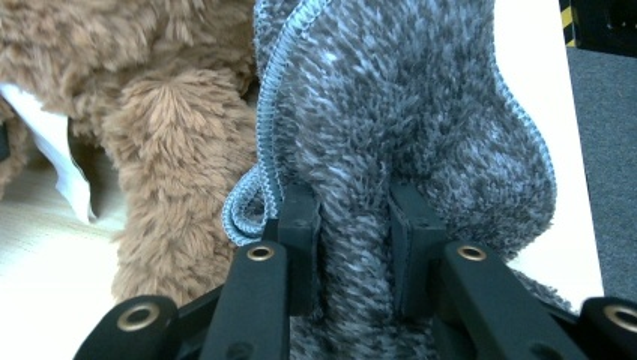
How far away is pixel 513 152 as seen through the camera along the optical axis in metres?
0.09

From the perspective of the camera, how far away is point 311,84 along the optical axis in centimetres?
8.1

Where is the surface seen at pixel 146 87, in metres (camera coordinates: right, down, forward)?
(-0.082, -0.044, 0.154)

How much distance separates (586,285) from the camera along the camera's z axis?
160mm

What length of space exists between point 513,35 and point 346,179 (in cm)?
22.9

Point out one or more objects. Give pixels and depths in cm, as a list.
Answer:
- bear (172, 135): 15.6 cm

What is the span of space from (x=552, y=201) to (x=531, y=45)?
0.619 feet

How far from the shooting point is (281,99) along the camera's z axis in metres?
0.09

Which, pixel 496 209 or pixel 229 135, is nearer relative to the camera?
pixel 496 209

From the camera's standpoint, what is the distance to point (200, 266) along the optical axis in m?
0.14

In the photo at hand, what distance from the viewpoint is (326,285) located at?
0.282ft

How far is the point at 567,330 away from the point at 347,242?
4.8 centimetres

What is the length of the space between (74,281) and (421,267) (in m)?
0.17

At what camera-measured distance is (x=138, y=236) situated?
0.459 ft

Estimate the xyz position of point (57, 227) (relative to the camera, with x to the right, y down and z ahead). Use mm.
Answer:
(-140, 26, 175)

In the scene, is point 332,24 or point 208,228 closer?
point 332,24

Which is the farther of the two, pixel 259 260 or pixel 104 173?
pixel 104 173

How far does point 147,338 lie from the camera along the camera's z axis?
0.05 meters
